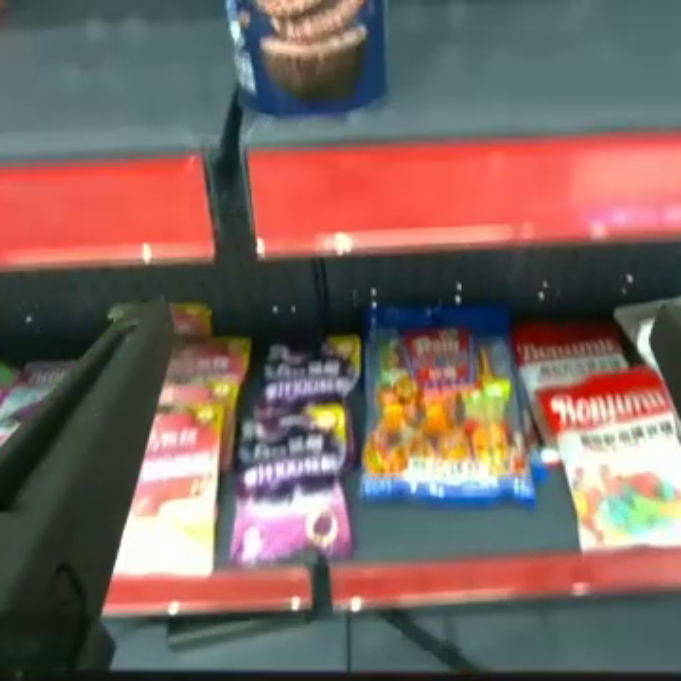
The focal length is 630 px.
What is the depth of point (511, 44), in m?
0.281
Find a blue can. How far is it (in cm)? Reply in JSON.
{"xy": [309, 44], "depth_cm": 22.9}
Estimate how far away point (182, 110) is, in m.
0.264
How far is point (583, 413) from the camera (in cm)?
59.5
